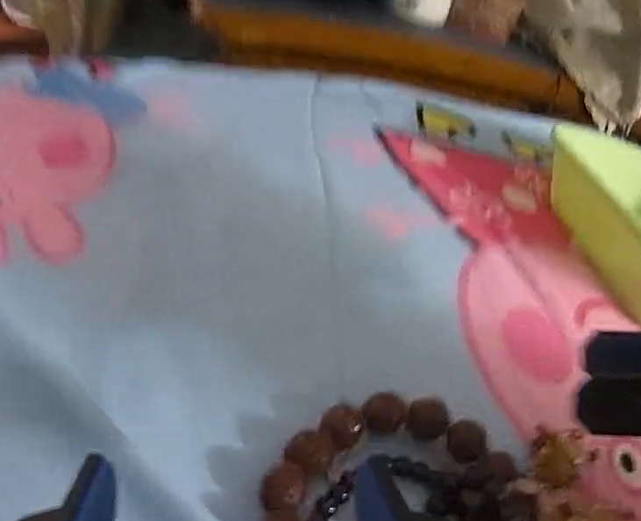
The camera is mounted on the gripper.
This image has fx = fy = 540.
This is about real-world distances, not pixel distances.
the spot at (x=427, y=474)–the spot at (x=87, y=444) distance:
12.3 cm
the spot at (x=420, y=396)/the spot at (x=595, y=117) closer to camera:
the spot at (x=420, y=396)
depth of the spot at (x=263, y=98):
39.3 cm
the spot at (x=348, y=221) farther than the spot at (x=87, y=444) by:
13.7 cm
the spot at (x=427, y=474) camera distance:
18.7 cm
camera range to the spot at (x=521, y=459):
21.0 cm
